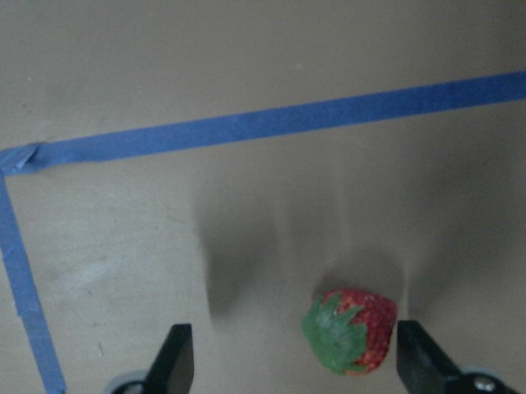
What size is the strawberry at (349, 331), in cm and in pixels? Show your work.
Physical size: about 3.2 cm
Endpoints: (303, 319), (389, 342)
Apparent size = sqrt((389 - 303)^2 + (342 - 319)^2) = 89 px
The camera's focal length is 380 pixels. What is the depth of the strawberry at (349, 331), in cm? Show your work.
Distance from the camera = focal length * physical size / apparent size = 380 * 3.2 / 89 = 13.7 cm
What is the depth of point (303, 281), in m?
0.159
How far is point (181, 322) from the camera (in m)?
0.163
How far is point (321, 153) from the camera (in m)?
0.146
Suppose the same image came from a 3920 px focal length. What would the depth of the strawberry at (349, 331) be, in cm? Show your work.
Distance from the camera = focal length * physical size / apparent size = 3920 * 3.2 / 89 = 140.9 cm
